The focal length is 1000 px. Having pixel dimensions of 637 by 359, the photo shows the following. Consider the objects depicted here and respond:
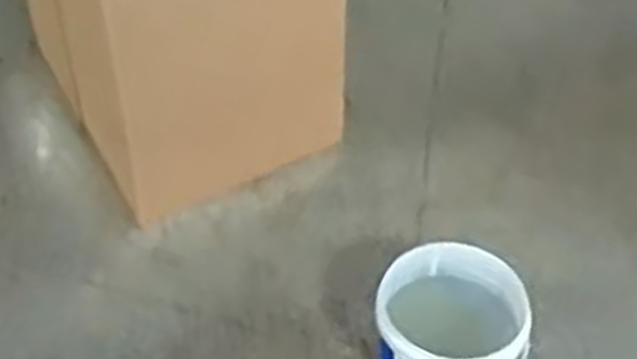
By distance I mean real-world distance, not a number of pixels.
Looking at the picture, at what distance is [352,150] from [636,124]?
67.4cm

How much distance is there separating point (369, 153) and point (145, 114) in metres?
0.476

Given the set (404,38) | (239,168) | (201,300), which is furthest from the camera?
(404,38)

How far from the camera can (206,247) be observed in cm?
182.5

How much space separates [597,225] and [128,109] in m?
0.894

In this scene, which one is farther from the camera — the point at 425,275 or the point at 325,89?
the point at 325,89

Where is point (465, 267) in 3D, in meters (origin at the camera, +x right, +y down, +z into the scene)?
(0.231, 0.138, 1.622)

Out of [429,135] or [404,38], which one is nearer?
[429,135]

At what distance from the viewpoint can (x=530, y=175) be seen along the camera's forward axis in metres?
1.944

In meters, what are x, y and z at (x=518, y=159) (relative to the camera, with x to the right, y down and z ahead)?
(0.386, -0.040, 1.973)

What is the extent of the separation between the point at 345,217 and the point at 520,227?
0.321 metres

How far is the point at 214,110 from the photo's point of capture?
1.896 meters

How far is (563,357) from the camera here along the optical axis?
5.684 feet

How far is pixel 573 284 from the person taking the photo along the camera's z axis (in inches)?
72.15

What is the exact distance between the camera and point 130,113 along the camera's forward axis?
178.9 cm

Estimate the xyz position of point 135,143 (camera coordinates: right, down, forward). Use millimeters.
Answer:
(-341, -67, 1835)

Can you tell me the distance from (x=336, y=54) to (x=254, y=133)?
224 mm

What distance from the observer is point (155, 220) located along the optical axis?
1899 mm

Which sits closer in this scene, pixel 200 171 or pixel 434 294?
pixel 434 294

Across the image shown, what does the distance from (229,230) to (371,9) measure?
82.7 cm

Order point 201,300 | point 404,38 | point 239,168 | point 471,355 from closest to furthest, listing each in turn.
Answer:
point 471,355 → point 201,300 → point 239,168 → point 404,38

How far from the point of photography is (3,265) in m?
1.868

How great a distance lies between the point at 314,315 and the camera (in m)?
1.869
